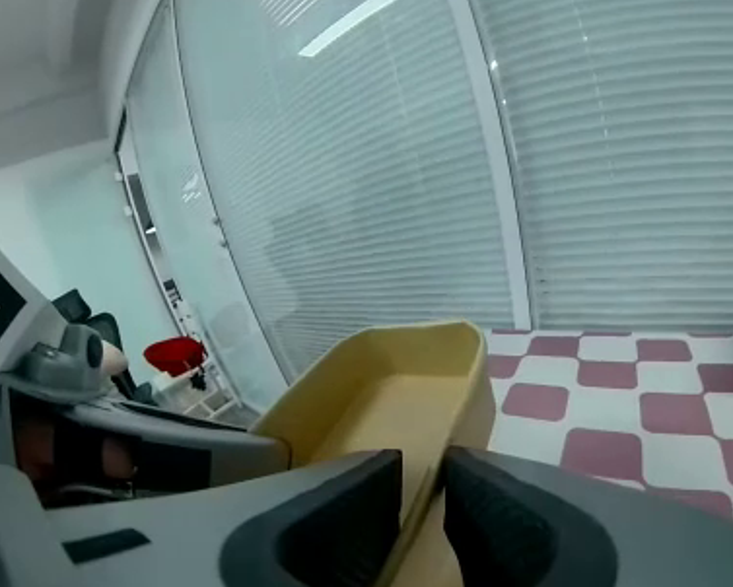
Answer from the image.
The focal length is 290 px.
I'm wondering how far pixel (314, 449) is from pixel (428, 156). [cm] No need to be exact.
~53 centimeters

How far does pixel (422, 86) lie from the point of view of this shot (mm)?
Depth: 474 millimeters.

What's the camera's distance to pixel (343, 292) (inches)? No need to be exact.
33 inches, roughly.

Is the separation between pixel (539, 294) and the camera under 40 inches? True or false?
True

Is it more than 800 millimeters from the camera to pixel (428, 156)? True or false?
False

